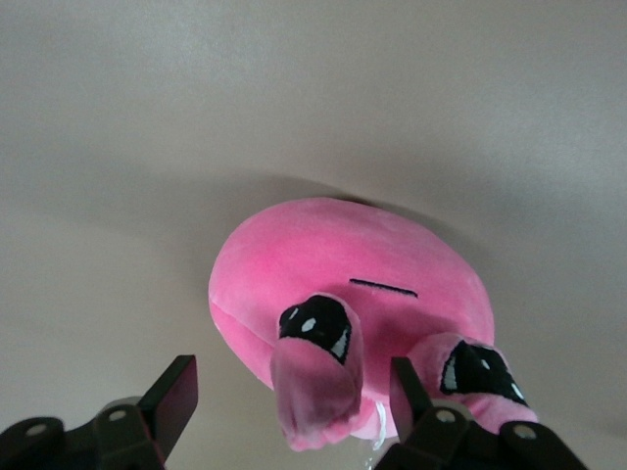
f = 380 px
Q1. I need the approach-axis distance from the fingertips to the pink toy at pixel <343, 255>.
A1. Around 30 mm to go.

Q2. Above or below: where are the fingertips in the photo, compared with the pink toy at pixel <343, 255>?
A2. In the photo, the fingertips are below the pink toy at pixel <343, 255>.

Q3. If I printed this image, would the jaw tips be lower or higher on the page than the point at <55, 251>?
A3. The jaw tips are lower in the image.

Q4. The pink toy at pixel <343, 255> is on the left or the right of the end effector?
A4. I'm going with right.

